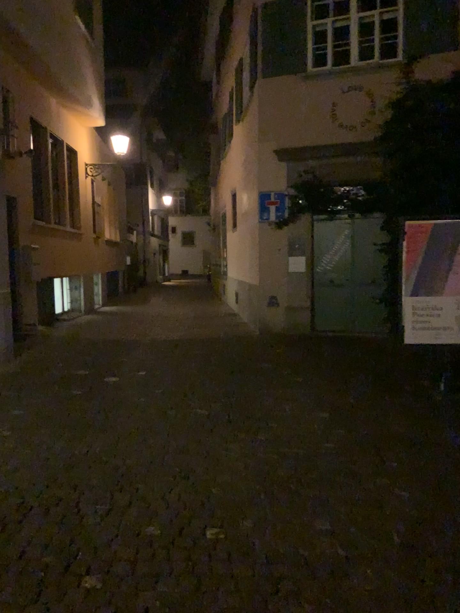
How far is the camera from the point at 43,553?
8.66 feet

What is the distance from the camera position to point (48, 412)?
190 inches

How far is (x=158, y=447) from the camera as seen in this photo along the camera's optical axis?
4.07 metres

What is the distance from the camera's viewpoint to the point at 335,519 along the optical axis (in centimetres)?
312

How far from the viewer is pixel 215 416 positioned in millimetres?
4840

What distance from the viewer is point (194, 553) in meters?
2.69

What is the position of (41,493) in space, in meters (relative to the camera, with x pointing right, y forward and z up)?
(-1.20, 3.26, -1.24)

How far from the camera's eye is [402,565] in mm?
2650

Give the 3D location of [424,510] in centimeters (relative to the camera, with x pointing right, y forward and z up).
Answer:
(124, 323, -133)

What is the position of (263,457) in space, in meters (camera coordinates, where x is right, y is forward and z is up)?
(0.27, 3.94, -1.22)

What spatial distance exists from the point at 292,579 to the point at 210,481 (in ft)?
3.62

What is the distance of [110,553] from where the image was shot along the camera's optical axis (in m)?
2.66

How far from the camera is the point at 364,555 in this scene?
2.74 meters

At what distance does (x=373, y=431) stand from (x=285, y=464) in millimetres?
1065
